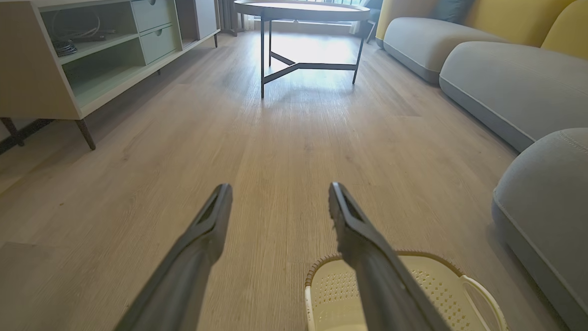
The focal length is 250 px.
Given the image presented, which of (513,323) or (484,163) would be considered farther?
(484,163)

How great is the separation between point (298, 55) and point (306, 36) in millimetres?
989

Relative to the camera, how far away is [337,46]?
103.29 inches

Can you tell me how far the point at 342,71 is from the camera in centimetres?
192.6

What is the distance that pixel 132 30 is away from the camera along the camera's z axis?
3.583ft

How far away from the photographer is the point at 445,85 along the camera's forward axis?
157.4 cm

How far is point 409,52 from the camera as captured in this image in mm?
1976

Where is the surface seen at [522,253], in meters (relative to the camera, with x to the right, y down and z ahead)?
(0.563, 0.218, 0.597)

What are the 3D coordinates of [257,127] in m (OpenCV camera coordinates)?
(-0.180, -0.186, 1.166)

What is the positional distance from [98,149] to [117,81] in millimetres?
327

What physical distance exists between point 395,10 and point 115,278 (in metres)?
3.00

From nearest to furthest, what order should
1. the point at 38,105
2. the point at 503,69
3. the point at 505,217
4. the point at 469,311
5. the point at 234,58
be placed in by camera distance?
the point at 469,311 < the point at 505,217 < the point at 38,105 < the point at 503,69 < the point at 234,58

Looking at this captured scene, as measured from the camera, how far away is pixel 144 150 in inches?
38.18

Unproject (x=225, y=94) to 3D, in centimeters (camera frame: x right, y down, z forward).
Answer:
(-41.9, -43.6, 146.1)

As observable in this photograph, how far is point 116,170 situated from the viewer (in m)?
0.86

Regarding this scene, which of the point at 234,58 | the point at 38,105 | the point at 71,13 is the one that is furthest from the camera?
the point at 234,58

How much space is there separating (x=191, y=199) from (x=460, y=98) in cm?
153.6

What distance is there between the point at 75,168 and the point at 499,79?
186.7 centimetres

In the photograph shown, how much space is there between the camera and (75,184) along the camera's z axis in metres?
0.79

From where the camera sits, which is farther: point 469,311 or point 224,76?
point 224,76

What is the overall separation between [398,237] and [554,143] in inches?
16.58

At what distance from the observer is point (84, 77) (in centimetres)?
105.9

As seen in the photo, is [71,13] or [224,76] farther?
[224,76]
